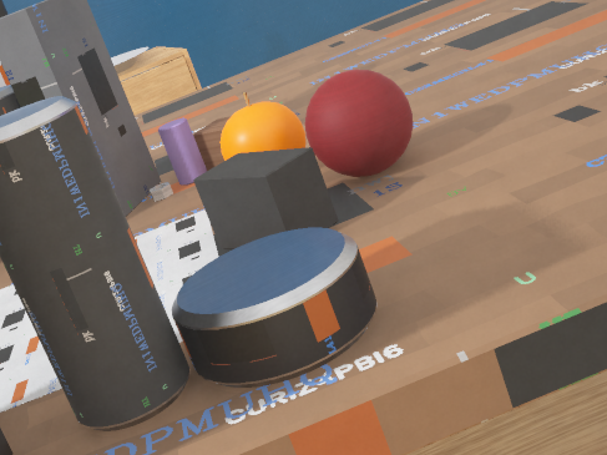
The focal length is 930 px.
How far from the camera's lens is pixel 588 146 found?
1.662 ft

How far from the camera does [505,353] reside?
35.2 cm

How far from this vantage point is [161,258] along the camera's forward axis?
1.900ft

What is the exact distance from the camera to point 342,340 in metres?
0.376

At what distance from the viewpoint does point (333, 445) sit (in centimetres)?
34.8

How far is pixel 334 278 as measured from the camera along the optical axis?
1.225 ft

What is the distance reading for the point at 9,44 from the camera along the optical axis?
652 millimetres

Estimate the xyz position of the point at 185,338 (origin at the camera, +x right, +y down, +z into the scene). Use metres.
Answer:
(-0.050, 0.047, 0.390)

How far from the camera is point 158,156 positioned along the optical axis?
0.874m

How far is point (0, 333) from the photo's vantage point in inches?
21.71

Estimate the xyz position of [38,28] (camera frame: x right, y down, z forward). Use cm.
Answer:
(-18.9, -14.2, 64.8)

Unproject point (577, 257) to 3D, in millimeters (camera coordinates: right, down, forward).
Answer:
(112, 12, 392)
